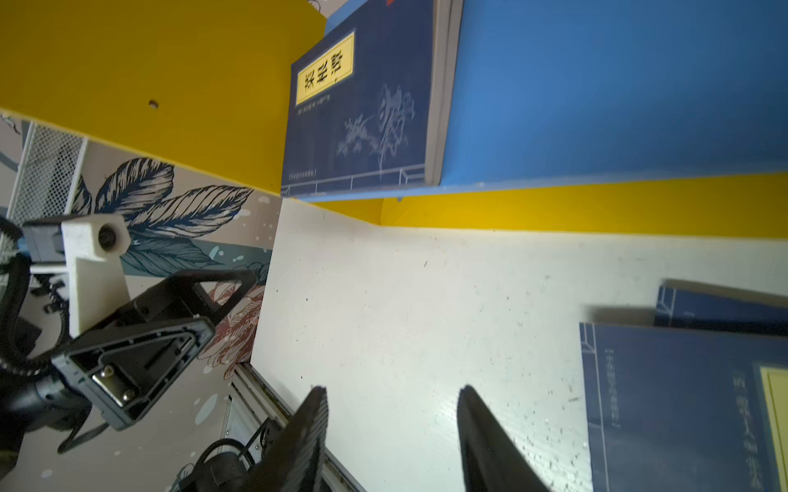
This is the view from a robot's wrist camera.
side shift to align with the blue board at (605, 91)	9.8 centimeters right
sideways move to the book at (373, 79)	1.1 centimeters left
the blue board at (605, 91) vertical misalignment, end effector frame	8.8 centimeters up
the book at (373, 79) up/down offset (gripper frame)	9.6 centimeters up
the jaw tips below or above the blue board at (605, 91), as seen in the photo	below
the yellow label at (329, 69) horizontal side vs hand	left
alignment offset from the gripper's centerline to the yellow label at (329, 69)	5.1 centimeters left, 10.5 centimeters up
